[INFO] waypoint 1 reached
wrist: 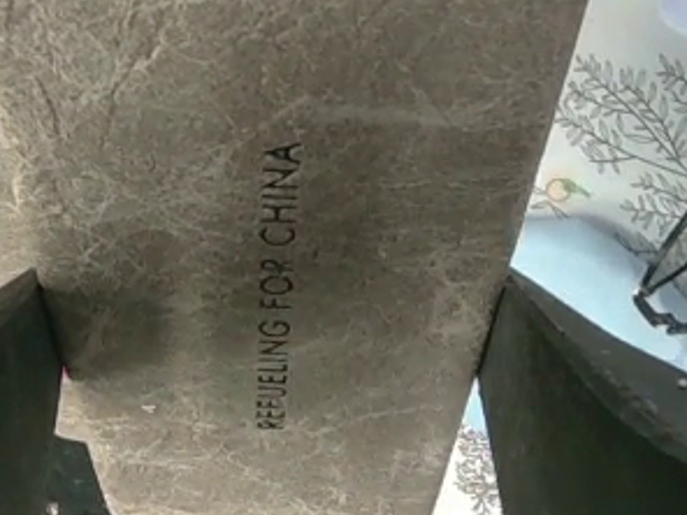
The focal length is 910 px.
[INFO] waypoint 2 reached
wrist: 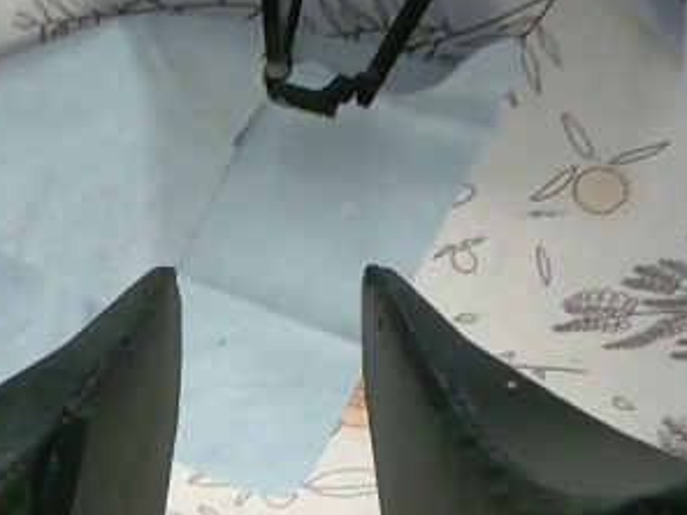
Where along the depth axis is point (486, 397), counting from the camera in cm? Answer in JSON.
{"answer_cm": 9.2}

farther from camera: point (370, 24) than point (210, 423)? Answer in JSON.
{"answer": false}

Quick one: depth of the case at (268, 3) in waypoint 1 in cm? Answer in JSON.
{"answer_cm": 9.1}

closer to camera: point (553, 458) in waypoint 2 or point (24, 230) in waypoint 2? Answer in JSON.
{"answer": "point (553, 458) in waypoint 2"}

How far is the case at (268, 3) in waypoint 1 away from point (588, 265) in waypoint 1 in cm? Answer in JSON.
{"answer_cm": 23.9}

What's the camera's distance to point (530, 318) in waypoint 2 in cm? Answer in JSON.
{"answer_cm": 18.1}

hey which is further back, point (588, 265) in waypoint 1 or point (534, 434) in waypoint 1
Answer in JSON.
{"answer": "point (588, 265) in waypoint 1"}

